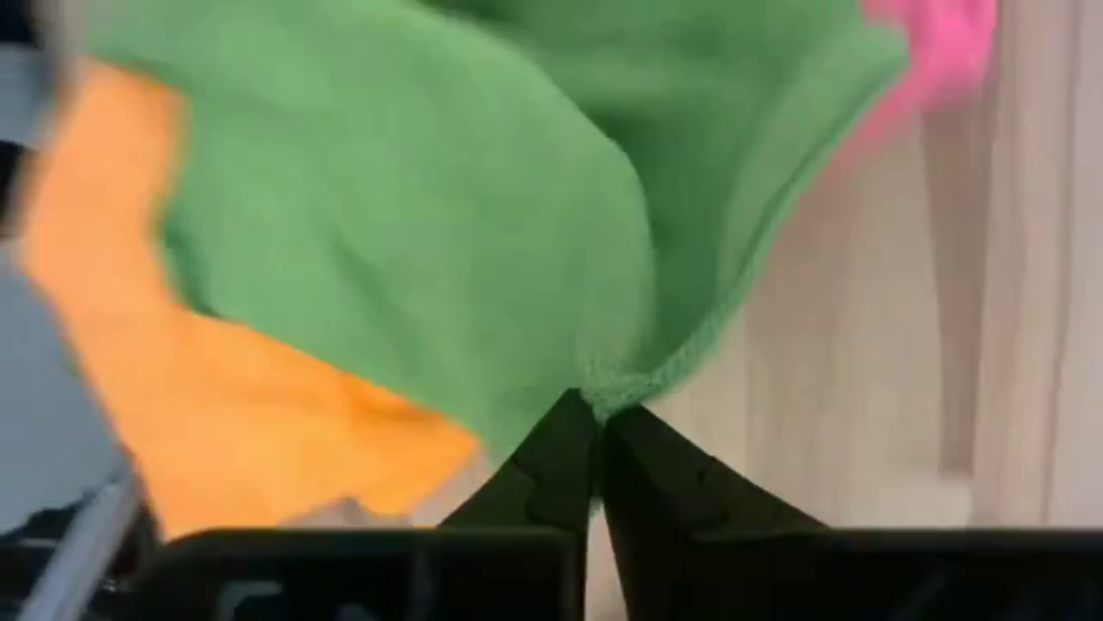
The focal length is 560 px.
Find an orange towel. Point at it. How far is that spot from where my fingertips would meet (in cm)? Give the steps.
Where the fingertips would meet: at (601, 409), depth ≈ 10.9 cm
Orange towel: at (262, 433), depth ≈ 32.5 cm
Forward = object depth - fingertip depth = 32.5 - 10.9 = 21.6 cm
Right of the fingertips ≈ -17.7 cm
Down from the fingertips ≈ 5.1 cm
Distance = √(forward² + right² + down²) = √(21.6² + (-17.7)² + 5.1²) = 28.4 cm
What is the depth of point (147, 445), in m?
0.35
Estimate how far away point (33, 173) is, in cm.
33.3
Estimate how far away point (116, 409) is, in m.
0.35
